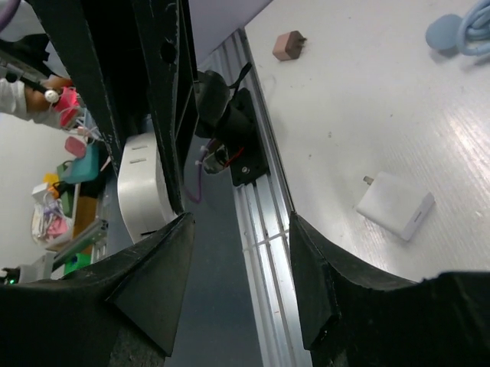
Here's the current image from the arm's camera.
Q: Is the horizontal gap from the white plug adapter @ (395, 204) to the left edge bigger than half the image width?
A: yes
Q: To carry the brown plug @ (288, 47) over to the larger white adapter @ (147, 210), should the arm head toward the right side of the frame?
A: no
Q: If the larger white adapter @ (147, 210) and the brown plug @ (288, 47) were both pushed rightward across the camera's view, which of the brown plug @ (288, 47) or the larger white adapter @ (147, 210) would be in the lead?
A: the brown plug
